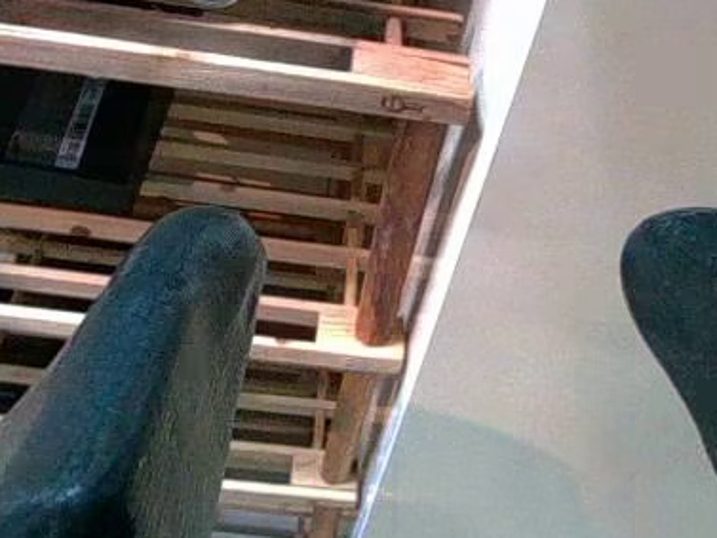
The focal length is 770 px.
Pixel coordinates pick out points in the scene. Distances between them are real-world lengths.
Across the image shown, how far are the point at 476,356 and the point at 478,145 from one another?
0.125m

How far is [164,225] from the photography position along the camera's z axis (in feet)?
0.291

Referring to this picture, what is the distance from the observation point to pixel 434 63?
0.319 metres

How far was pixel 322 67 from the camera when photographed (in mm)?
325

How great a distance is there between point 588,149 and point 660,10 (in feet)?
0.192

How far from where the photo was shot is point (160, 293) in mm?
74

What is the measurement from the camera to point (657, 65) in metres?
0.237

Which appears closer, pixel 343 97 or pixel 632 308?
pixel 632 308

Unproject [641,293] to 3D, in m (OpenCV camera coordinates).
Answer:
(0.037, 0.003, 0.099)

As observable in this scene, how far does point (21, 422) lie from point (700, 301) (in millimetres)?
67

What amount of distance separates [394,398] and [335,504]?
0.560ft

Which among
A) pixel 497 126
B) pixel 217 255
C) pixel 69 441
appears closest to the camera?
pixel 69 441

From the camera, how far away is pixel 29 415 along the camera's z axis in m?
0.064

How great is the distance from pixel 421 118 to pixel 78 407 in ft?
0.886

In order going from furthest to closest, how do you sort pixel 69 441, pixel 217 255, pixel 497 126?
pixel 497 126, pixel 217 255, pixel 69 441

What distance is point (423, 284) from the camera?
39.6 centimetres

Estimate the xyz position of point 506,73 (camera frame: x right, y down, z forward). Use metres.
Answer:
(0.052, -0.069, 0.263)

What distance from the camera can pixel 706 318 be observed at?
3.23 inches

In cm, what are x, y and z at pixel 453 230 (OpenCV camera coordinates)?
(4.1, -1.7, 32.9)

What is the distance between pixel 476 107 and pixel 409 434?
0.721 ft

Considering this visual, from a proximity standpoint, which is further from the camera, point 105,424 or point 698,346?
point 698,346

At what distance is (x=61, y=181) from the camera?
45.9cm

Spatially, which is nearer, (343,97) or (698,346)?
(698,346)
